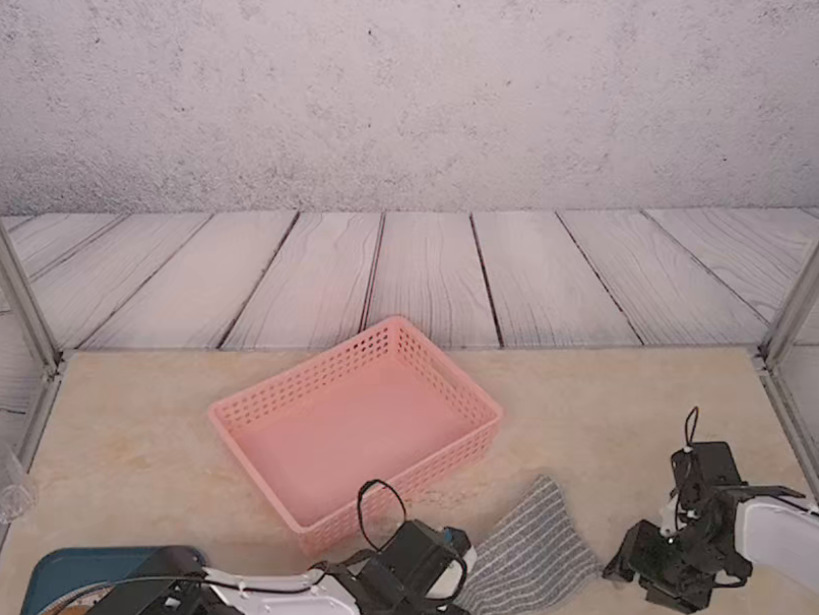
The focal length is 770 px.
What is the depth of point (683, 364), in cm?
123.2
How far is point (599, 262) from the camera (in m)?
1.151
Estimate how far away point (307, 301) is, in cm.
119.1
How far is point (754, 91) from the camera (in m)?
0.952
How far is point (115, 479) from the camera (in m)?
1.095
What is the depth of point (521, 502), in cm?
96.7
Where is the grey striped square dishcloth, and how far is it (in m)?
(528, 549), 0.930 m
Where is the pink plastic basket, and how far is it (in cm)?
(384, 406), 114.3 cm
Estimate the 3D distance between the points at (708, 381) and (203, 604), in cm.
95.2
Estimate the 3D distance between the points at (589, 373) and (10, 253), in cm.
89.2
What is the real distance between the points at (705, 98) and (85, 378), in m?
0.968
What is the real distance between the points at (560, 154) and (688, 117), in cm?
16.2
